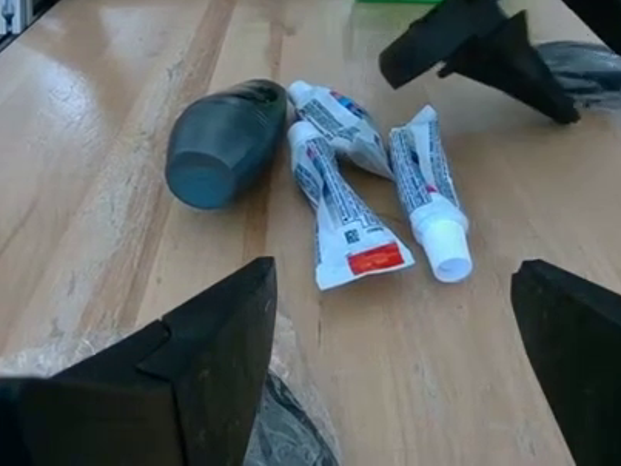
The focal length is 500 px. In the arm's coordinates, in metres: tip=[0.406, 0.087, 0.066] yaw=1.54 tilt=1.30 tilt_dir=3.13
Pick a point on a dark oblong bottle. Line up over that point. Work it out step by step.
Dark oblong bottle: at (224, 144)
Spot straight below the gripper: (396, 438)
Error right in the picture ≈ -0.063 m
Error up in the picture ≈ 0.104 m
Picture right, in the arm's axes = (cos(yaw), sin(yaw)) = (cos(1.54), sin(1.54)) = (0.031, 1.000)
Picture up, in the arm's axes = (-sin(yaw), cos(yaw)) = (-1.000, 0.031)
Move = error right × picture right + error up × picture up = -0.063 × (0.031, 1.000) + 0.104 × (-1.000, 0.031) = (-0.106, -0.060) m
New position = tip + move = (0.406, 0.087) + (-0.106, -0.060) = (0.300, 0.027) m
Distance to move = √((-0.106)² + (-0.060)²) = 0.122 m
Lined up already (within 0.02 m)? 0.122 ≥ 0.02, so no
